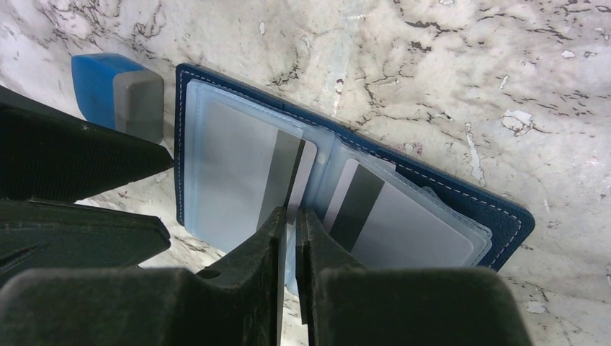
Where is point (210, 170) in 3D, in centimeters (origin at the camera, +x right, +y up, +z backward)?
(-4.9, 0.2, -15.9)

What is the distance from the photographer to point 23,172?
138 millimetres

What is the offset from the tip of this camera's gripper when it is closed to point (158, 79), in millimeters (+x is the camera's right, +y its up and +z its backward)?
(-72, 69, -14)

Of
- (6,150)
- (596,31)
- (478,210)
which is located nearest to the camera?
(596,31)

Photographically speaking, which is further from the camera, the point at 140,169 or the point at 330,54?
the point at 140,169

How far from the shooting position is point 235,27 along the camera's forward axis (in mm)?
133

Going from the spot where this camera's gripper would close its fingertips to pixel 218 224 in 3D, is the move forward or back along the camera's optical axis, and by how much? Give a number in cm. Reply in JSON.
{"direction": "forward", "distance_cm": 2.4}

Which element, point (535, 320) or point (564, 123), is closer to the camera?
point (564, 123)

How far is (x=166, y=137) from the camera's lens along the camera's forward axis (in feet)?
0.60

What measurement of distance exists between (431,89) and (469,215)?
47 millimetres

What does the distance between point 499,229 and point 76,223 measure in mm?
143

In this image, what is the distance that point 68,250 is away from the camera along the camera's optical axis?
103mm

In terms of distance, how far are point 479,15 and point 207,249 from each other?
19.5cm

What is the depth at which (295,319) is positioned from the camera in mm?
195

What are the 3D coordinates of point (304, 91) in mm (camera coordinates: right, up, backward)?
(-1, 34, -129)

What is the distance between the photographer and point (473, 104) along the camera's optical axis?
0.10 metres

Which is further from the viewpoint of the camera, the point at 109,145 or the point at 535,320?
the point at 109,145

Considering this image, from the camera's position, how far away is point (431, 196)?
115 millimetres

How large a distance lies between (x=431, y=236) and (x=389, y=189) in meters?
0.02

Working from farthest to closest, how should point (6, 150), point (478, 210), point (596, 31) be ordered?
point (6, 150) > point (478, 210) > point (596, 31)

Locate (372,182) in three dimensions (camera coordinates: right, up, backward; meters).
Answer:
(0.025, -0.003, -0.122)

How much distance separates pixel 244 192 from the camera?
15.5 cm

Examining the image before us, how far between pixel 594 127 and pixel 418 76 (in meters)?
0.05

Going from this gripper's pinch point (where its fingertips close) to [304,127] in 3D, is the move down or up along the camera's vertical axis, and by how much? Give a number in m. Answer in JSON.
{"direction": "up", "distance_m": 0.038}

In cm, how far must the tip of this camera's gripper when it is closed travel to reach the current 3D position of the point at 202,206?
5.6

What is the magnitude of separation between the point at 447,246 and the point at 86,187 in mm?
166

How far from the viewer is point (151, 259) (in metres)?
0.26
